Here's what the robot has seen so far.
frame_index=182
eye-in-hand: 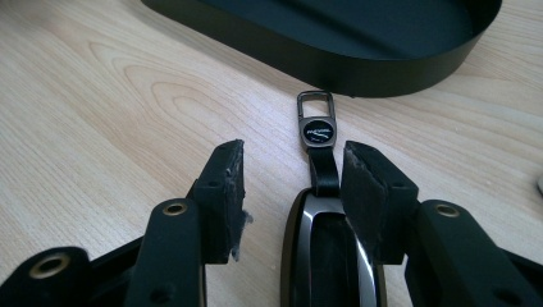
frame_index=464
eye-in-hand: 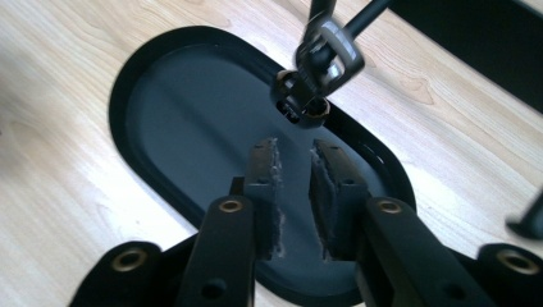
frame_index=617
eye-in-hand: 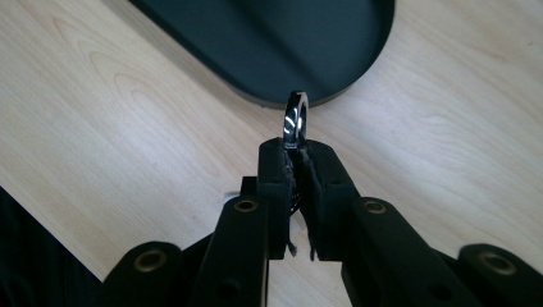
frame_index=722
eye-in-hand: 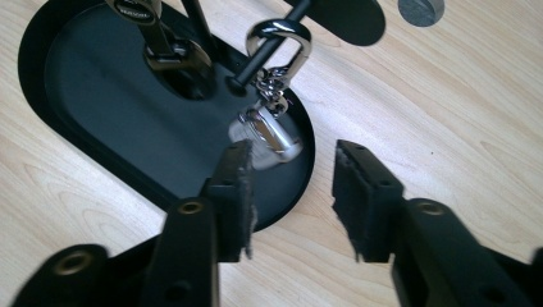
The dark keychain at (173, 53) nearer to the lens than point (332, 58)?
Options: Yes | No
Yes
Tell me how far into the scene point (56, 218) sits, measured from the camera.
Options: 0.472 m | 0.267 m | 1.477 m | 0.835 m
0.267 m
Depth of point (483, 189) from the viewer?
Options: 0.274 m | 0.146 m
0.274 m
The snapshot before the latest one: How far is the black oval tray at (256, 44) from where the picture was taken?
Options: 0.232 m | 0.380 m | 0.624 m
0.232 m
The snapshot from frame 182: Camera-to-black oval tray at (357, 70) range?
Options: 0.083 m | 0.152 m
0.152 m
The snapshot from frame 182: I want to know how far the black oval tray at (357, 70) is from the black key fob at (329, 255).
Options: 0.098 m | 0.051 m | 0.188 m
0.098 m
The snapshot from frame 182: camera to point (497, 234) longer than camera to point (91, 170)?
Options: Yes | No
No
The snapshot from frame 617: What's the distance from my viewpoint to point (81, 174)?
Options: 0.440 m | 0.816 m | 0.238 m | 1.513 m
0.238 m
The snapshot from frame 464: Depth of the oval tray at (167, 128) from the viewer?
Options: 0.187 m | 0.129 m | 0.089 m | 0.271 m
0.271 m
